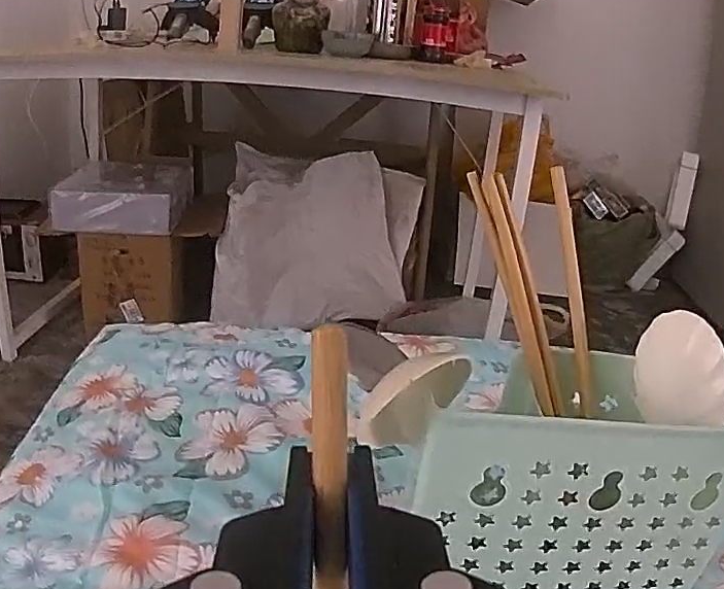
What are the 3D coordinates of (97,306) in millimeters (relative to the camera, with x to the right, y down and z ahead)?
(-616, 25, 1389)

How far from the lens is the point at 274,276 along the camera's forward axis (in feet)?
5.201

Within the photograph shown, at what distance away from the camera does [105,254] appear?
134.4 centimetres

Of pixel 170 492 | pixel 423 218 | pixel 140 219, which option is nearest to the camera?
pixel 170 492

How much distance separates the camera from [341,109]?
6.732ft

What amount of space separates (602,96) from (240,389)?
2117mm

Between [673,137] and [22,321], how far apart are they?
2.288 meters

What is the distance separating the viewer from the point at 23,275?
67.78 inches

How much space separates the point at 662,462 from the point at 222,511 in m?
0.237

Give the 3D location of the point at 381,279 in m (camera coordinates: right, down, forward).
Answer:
(0.052, -0.040, 1.691)

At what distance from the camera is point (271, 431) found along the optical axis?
41.1cm

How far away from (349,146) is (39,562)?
1.776m

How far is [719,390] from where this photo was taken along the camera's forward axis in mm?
255

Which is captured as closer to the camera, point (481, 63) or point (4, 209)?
point (481, 63)

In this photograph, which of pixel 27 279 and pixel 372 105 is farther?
pixel 372 105

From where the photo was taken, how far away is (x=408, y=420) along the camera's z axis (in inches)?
10.23

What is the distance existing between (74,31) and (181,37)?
1.161 meters

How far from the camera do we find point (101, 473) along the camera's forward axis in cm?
36.3

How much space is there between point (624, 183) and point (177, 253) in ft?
5.375

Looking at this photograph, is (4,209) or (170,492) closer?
(170,492)

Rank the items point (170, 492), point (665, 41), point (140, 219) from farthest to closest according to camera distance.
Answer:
point (665, 41) > point (140, 219) > point (170, 492)

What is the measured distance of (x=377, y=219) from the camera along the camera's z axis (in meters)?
1.650

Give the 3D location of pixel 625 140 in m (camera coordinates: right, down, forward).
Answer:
(0.996, -0.582, 2.197)
